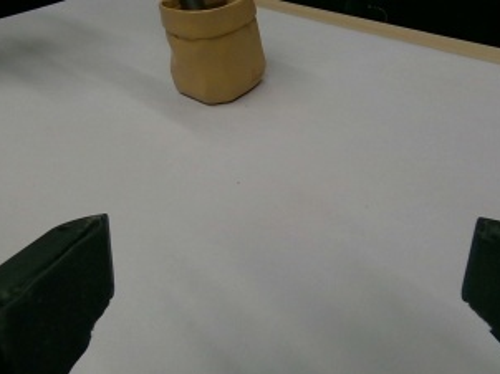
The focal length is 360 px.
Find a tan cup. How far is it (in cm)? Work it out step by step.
Location: (219, 62)
Endpoints: (172, 55), (260, 39)
Size in the image = √((260 - 172)² + (55 - 39)²) = 89 px
Physical size ≈ 7.6 cm
Depth = focal length · physical size / size in the image = 360 · 7.6 / 89 = 30.7 cm
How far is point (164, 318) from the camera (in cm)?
17.5
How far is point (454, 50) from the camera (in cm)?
40.6
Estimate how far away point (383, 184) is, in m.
0.230
